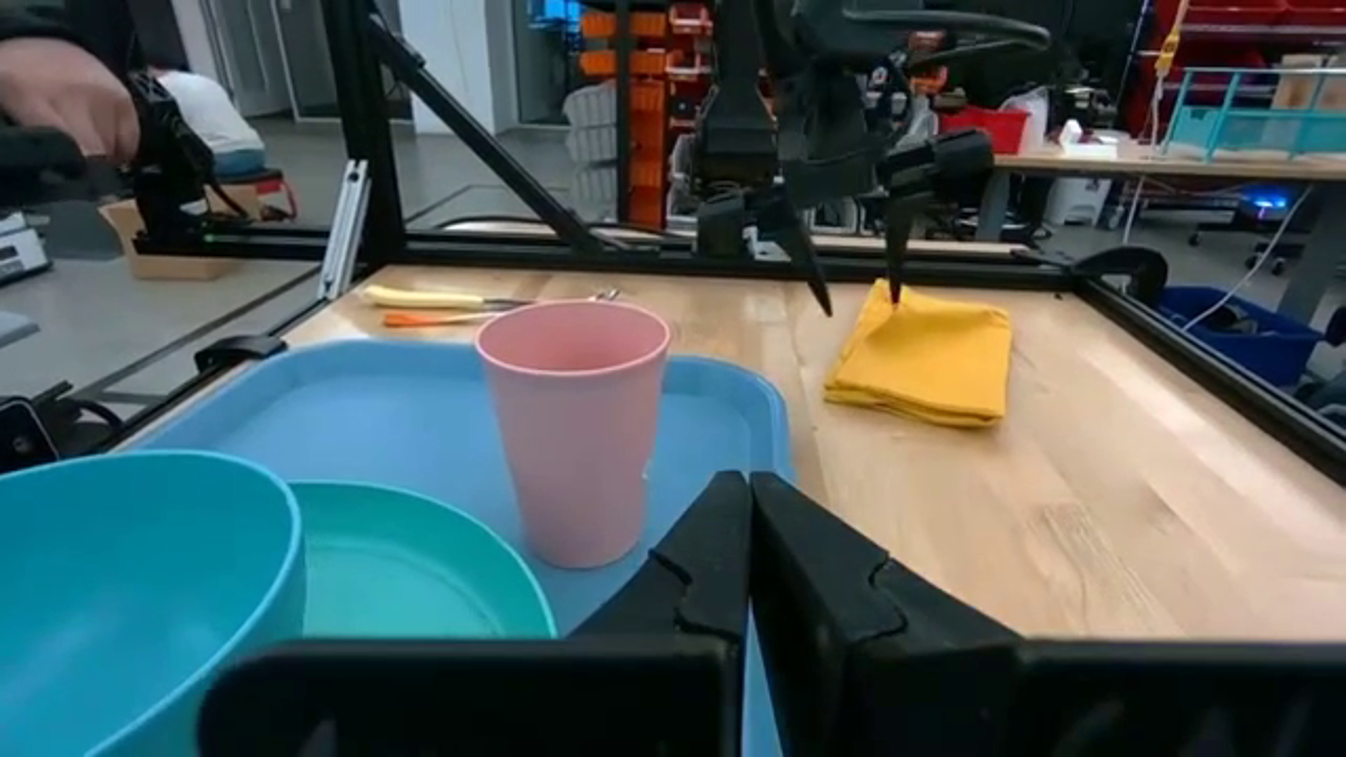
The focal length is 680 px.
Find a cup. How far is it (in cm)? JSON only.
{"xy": [577, 350], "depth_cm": 32.2}
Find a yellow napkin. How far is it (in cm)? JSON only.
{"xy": [922, 364], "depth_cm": 47.4}
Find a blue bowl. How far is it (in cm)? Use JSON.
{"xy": [152, 543], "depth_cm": 23.0}
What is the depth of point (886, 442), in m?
0.42
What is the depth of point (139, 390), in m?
1.91
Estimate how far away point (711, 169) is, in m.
0.66
